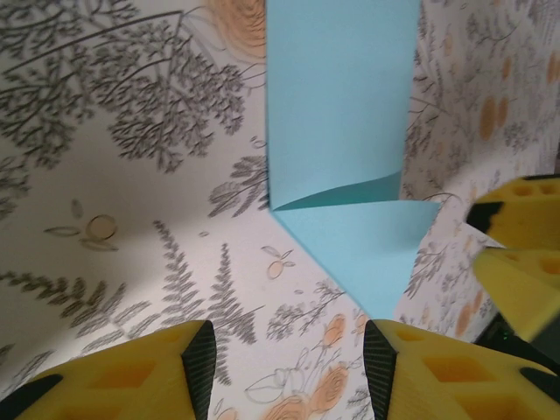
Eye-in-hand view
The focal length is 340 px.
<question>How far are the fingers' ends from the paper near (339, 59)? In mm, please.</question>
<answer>120 millimetres</answer>
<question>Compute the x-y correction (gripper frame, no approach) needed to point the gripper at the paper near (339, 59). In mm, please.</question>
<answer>23 millimetres to the right; 67 millimetres up</answer>
